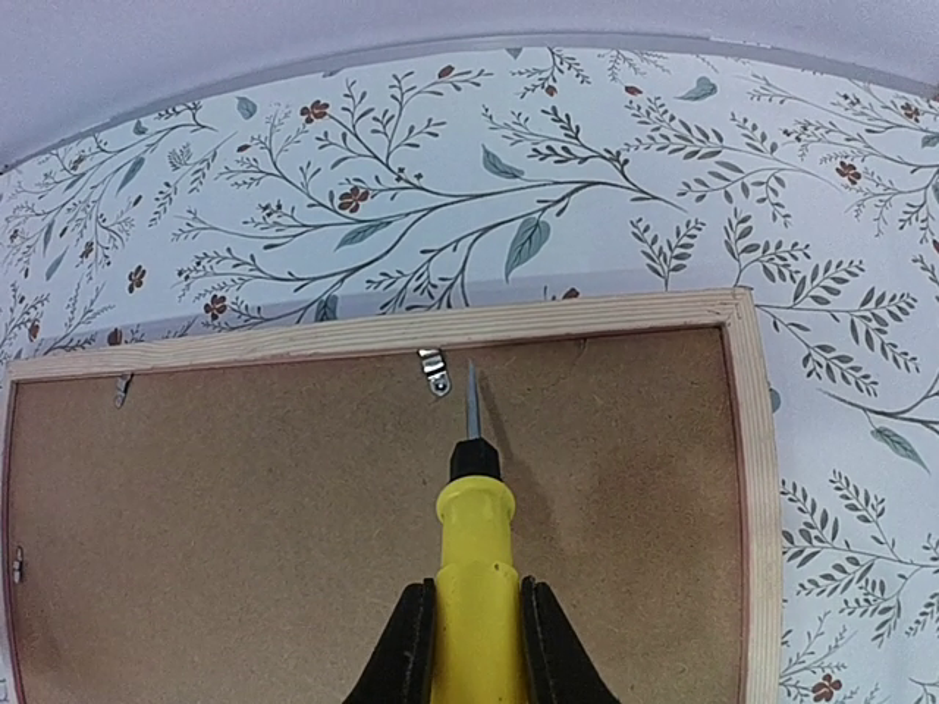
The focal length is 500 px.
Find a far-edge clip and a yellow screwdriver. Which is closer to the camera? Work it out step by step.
Far-edge clip: at (433, 368), depth ~ 19.3 cm
Yellow screwdriver: at (473, 543), depth ~ 9.7 cm
Depths: 9.7 < 19.3
Closer to the camera: yellow screwdriver
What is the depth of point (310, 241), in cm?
23.4
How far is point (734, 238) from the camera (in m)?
0.20
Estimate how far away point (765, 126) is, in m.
0.21
